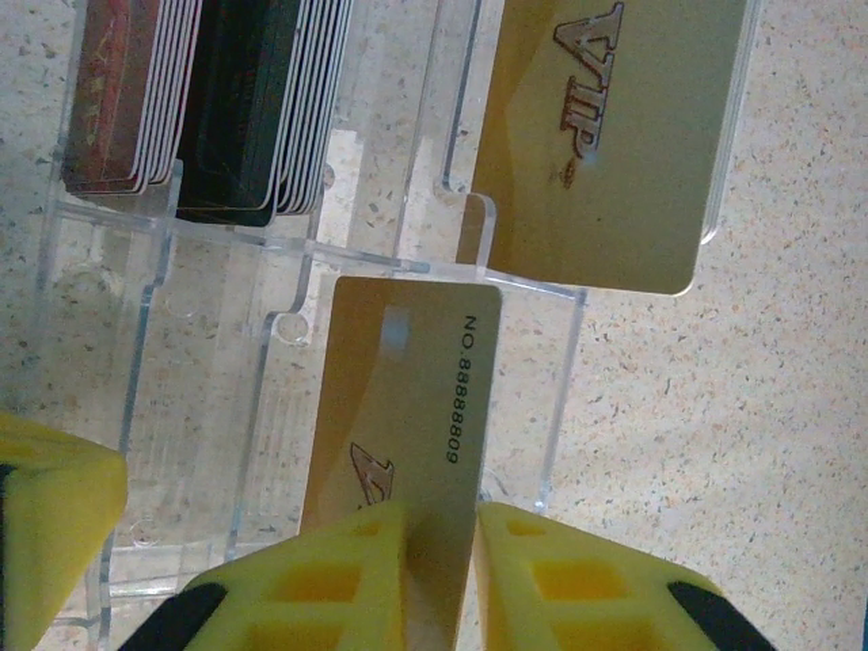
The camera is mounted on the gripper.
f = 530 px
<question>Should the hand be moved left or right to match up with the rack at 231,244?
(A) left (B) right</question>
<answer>A</answer>
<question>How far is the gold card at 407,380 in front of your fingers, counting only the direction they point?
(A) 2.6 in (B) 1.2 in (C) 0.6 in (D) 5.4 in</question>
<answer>C</answer>
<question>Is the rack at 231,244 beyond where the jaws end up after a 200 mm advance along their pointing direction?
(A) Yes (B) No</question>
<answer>B</answer>
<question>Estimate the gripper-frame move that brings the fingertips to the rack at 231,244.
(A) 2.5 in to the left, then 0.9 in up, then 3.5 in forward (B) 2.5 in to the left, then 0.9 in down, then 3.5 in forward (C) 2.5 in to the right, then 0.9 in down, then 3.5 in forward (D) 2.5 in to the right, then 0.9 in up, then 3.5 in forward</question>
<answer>A</answer>
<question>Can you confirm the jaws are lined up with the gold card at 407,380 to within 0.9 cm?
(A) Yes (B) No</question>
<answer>B</answer>
